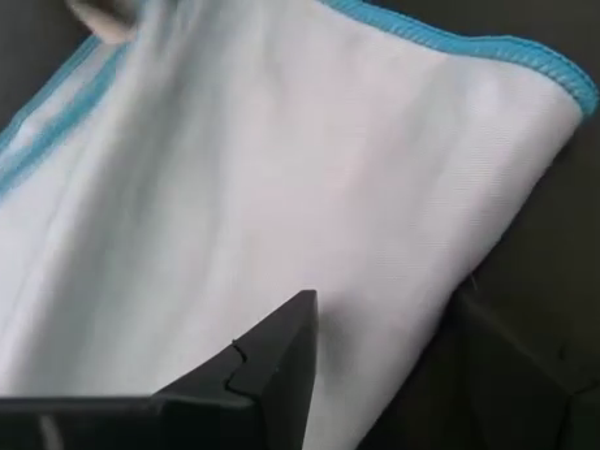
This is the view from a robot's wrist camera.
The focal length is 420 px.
**left/right + up/down from the gripper axis to the white towel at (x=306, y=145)
(Unit: cm) Count left and down as positive.**
2.2, -3.9

**left/right + up/down from the gripper axis to the blue-stitched hem at (x=510, y=50)
(Unit: cm) Count left and down as positive.**
-3.0, -6.4

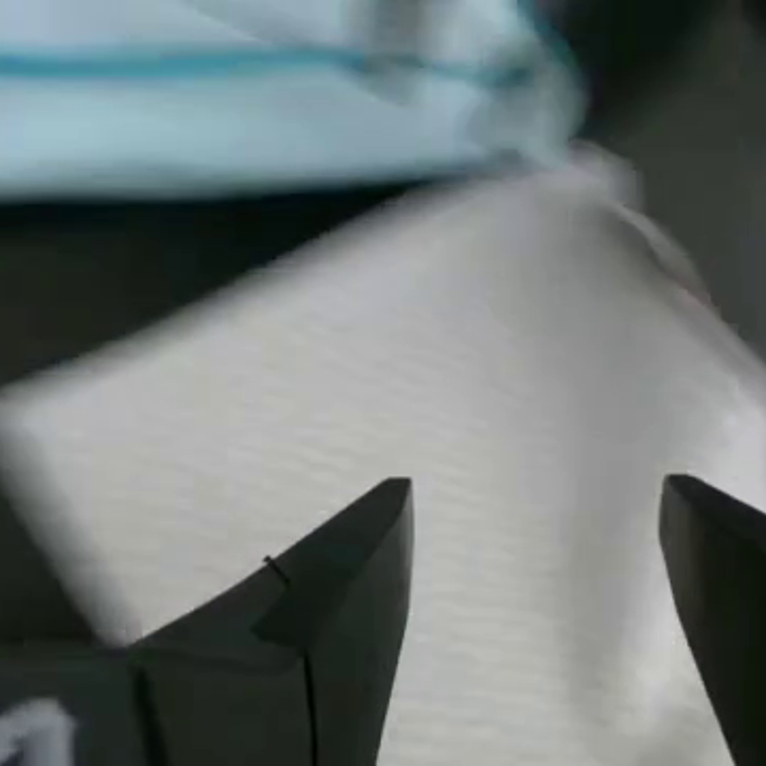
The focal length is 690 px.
**left/right + up/down from the gripper axis to the light blue towel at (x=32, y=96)
(Unit: cm) Count left and down as positive.**
11.4, -6.3

